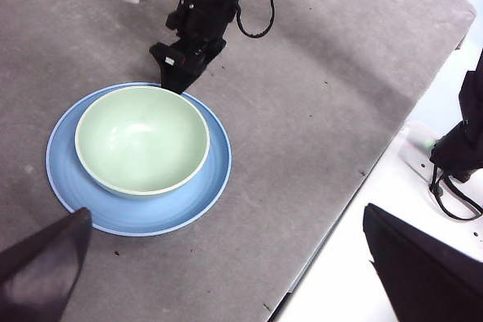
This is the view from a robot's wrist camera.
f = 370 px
> Is the green bowl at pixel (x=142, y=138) beyond where the jaws end up after a 0.5 metres advance along their pointing direction?
A) No
B) Yes
A
> Based on this wrist cam shot, is the green bowl left of where the TCP is now?
A) Yes
B) No
A
> In gripper-forward terms, how far away is the blue plate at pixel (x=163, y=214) from the tips?
A) 0.150 metres
B) 0.355 metres
C) 0.231 metres
C
> Relative to the gripper, how far over to the left or right is the blue plate?
A) left: 0.070 metres
B) right: 0.070 metres
A
